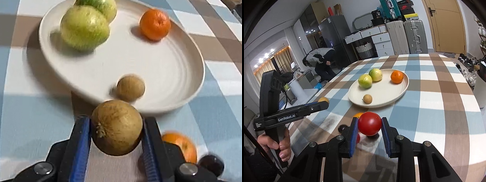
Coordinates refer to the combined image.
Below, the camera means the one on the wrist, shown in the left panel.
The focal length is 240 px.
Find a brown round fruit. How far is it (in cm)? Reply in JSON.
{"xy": [117, 132], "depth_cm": 11.0}
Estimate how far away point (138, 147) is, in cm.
20.6
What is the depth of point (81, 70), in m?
0.250
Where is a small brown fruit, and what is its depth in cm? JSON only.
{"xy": [130, 88], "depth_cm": 22.5}
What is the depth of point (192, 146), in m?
0.184
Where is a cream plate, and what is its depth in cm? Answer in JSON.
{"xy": [161, 65], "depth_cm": 29.4}
